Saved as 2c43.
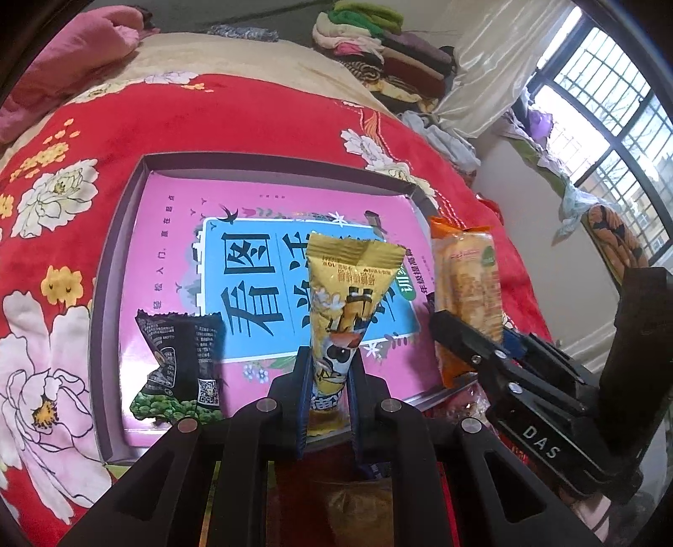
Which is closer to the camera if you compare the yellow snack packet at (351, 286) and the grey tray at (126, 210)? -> the yellow snack packet
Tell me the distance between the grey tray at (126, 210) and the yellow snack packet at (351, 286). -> about 17.0 cm
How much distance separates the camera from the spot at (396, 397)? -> about 16.9 cm
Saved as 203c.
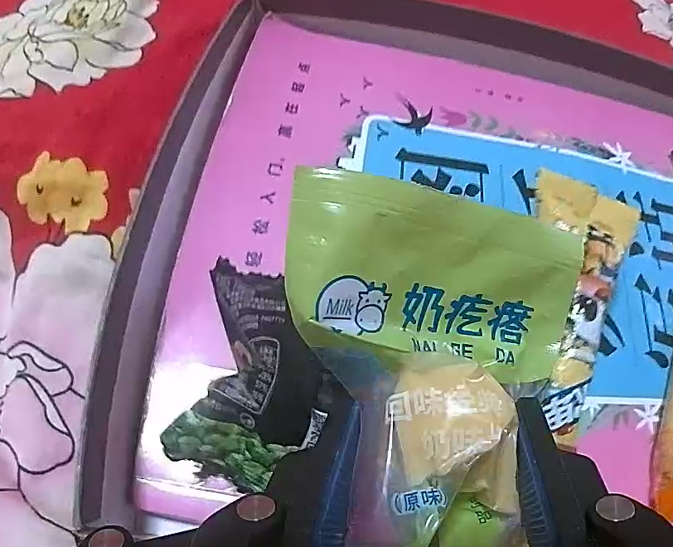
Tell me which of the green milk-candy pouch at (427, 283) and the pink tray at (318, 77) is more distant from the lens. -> the pink tray
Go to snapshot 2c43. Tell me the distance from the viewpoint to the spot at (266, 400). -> about 8.1 cm
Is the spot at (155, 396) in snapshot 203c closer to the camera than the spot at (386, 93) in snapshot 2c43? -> yes
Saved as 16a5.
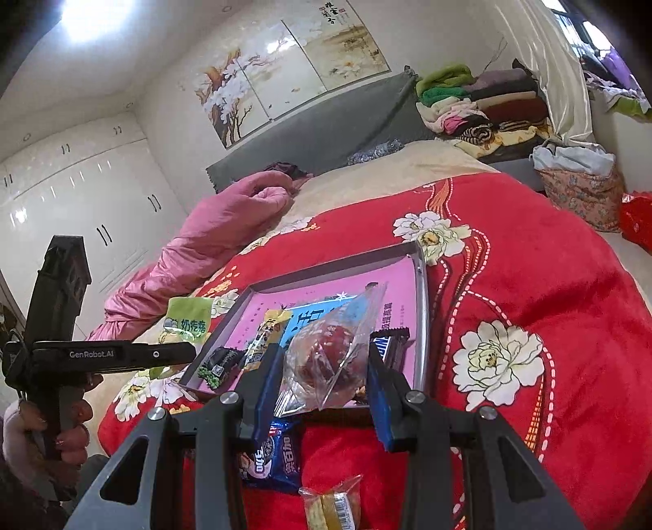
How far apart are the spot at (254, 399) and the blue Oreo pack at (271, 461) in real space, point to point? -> about 13.5 cm
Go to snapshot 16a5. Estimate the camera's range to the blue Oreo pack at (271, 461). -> about 16.2 cm
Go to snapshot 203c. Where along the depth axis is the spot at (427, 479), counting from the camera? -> about 9.5 cm
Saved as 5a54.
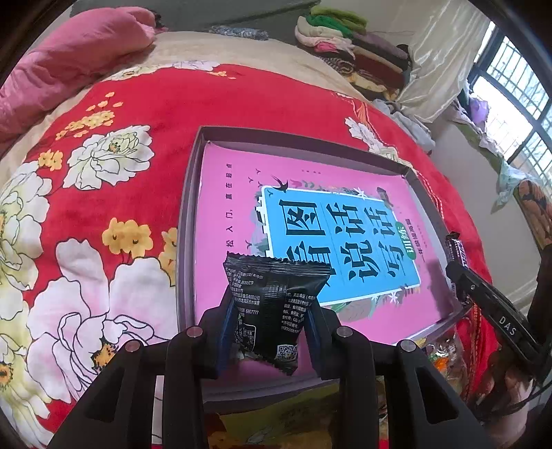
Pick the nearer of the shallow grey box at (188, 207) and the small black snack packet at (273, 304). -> the small black snack packet
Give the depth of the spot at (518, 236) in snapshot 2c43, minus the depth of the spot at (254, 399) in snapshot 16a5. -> 124.0 cm
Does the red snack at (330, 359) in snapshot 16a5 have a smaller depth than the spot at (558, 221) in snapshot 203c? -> yes
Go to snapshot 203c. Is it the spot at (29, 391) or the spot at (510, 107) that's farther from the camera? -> the spot at (510, 107)
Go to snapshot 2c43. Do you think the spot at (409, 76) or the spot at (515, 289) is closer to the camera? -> the spot at (515, 289)
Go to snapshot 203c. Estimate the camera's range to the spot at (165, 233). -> about 16.3 cm
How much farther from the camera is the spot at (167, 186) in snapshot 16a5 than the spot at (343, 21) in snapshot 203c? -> 226.9 cm
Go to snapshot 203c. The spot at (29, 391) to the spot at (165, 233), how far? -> about 7.2 cm
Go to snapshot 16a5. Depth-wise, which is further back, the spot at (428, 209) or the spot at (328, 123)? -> the spot at (328, 123)
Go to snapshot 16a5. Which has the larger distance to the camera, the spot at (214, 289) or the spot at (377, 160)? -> the spot at (377, 160)
